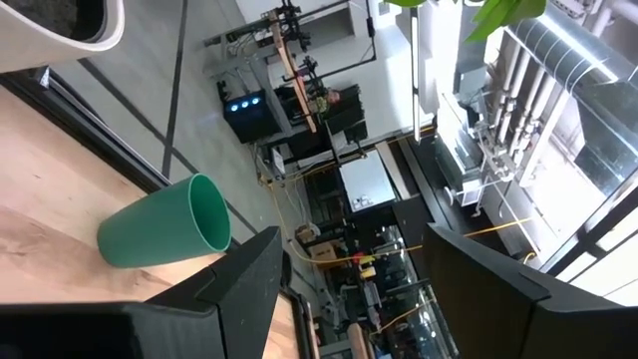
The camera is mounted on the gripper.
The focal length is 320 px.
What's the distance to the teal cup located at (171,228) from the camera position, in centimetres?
28.1 cm
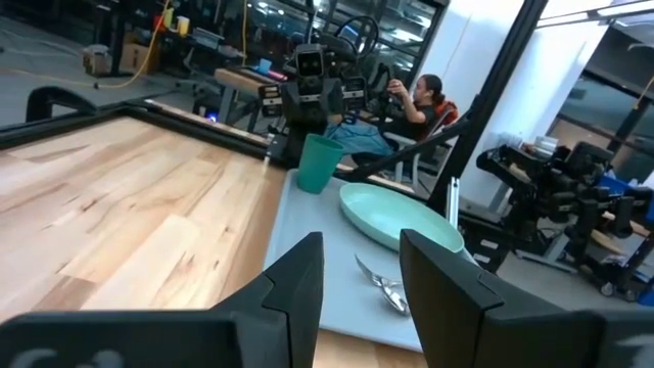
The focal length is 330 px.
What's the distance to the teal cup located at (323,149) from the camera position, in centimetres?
61.7 cm
